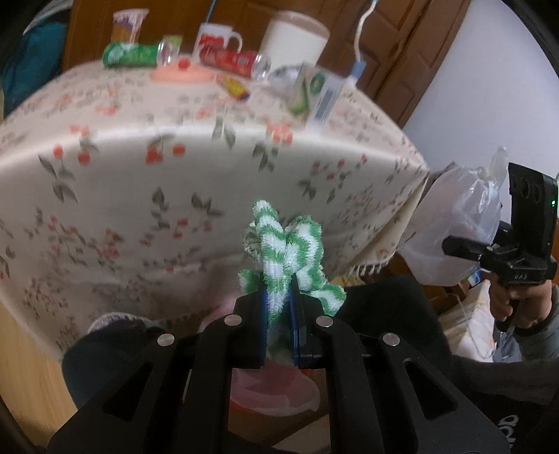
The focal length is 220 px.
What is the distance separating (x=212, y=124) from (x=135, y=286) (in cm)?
30.9

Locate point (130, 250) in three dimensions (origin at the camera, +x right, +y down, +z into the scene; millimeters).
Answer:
(-192, 28, 234)

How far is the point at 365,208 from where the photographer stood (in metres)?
0.397

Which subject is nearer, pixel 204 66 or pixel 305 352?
pixel 305 352

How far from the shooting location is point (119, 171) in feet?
0.479

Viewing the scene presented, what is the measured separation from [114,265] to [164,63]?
36.2 cm

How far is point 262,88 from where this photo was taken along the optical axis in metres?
0.300

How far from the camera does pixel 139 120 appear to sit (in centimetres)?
13.9

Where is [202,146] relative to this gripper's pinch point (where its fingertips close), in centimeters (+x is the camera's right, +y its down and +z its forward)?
(-6.3, -10.6, 3.7)

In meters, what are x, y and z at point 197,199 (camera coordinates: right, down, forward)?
(-0.082, -0.031, 0.212)

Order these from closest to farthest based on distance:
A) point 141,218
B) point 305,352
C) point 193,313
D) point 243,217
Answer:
point 305,352, point 141,218, point 243,217, point 193,313

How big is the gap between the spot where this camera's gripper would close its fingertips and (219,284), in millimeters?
318

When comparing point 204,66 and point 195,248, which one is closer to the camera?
point 195,248

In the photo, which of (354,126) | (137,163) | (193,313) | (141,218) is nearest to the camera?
(137,163)

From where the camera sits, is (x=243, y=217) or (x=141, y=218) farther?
(x=243, y=217)

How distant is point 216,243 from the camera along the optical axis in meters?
0.295

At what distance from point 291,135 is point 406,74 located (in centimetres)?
110.2

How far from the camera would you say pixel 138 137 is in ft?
0.435

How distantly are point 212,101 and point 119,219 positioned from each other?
0.543 ft

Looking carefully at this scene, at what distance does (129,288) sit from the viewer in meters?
0.309

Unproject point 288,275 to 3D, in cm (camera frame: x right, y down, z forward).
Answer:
(0.6, 2.4, 11.2)

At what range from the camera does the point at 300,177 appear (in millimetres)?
247

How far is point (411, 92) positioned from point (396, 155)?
102.1cm

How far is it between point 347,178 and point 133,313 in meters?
0.526

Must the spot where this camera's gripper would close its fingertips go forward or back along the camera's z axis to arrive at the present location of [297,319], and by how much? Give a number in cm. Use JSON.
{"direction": "back", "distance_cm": 5.1}

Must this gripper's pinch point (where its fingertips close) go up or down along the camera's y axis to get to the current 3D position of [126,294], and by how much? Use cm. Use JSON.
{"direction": "down", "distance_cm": 8.8}

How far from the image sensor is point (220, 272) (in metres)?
0.374
